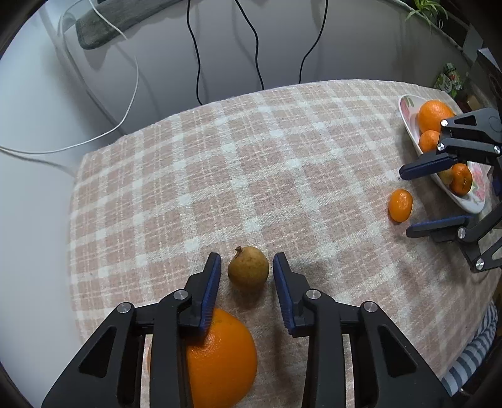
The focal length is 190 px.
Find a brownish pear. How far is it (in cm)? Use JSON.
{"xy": [248, 269], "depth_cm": 11.3}
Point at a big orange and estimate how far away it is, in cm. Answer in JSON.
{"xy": [219, 354], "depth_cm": 7.0}
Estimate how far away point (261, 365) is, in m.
0.10
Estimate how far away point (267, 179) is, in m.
0.16
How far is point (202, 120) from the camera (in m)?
0.19
